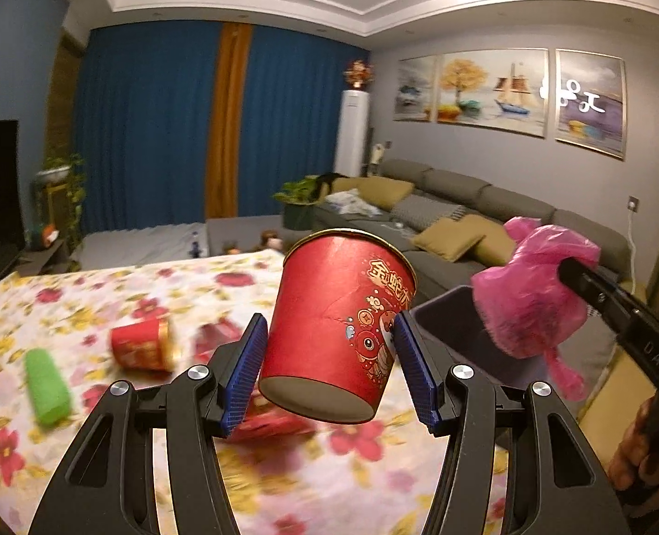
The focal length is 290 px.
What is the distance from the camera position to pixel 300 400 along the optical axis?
0.10 m

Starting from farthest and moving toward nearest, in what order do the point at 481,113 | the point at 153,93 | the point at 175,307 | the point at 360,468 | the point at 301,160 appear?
the point at 301,160 > the point at 153,93 > the point at 481,113 > the point at 175,307 > the point at 360,468

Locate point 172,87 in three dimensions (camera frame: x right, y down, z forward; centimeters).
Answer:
(-169.7, -189.2, 220.2)

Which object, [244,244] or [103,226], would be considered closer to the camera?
[244,244]

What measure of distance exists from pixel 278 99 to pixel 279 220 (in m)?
1.83

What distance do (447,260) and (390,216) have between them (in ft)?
3.01

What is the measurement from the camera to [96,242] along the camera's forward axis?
2.18 meters

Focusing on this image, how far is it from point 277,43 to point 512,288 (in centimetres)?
359.0

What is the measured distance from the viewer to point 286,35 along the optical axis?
2.48 metres

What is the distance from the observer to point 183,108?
2376 millimetres

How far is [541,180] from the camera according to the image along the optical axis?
1.61 m

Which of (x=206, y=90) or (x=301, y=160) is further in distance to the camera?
(x=301, y=160)

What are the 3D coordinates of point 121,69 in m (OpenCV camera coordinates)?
(-2.236, -2.054, 1.793)

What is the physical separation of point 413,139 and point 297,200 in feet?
6.42

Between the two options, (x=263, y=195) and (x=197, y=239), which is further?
(x=263, y=195)

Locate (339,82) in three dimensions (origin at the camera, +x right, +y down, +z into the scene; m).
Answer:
(0.124, -2.349, 3.024)

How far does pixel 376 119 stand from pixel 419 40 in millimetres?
1205

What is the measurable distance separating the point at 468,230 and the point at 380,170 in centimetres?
162.7

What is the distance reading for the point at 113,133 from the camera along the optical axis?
207.7 centimetres

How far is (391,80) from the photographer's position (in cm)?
281.4

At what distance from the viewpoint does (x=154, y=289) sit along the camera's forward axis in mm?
458

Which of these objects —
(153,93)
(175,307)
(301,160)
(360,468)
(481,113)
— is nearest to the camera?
(360,468)

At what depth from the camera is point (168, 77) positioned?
2130 millimetres
